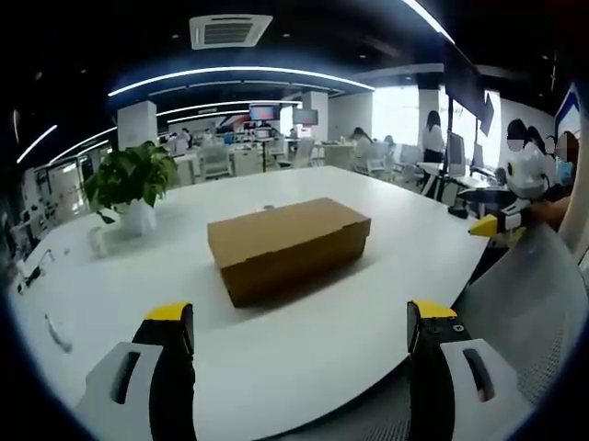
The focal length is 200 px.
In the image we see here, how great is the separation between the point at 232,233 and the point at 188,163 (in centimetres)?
303.7

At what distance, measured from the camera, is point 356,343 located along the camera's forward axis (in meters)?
0.226

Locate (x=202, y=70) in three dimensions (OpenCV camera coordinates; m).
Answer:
(-2.070, -3.092, 2.743)

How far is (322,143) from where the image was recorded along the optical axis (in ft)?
13.252

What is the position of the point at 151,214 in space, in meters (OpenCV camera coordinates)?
(-0.518, -0.014, 0.523)

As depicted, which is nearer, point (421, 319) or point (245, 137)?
point (421, 319)

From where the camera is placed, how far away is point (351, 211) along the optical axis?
1.346ft

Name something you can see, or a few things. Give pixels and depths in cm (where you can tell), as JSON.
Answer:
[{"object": "brown cardboard shoe box", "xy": [288, 245], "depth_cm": 29.7}, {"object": "white table", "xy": [275, 355], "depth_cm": 21.2}, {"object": "potted plant", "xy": [132, 184]}]

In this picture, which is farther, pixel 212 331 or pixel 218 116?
pixel 218 116

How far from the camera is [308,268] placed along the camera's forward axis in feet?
1.106

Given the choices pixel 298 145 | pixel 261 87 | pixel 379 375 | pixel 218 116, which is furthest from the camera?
pixel 218 116

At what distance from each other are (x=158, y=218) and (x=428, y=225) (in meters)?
0.979

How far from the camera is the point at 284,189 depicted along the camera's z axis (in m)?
0.877

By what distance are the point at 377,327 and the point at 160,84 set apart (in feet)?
18.206

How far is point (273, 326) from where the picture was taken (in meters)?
0.258

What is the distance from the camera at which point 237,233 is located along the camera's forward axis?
0.329m

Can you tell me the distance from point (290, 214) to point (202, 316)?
0.865 feet

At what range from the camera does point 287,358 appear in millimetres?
208
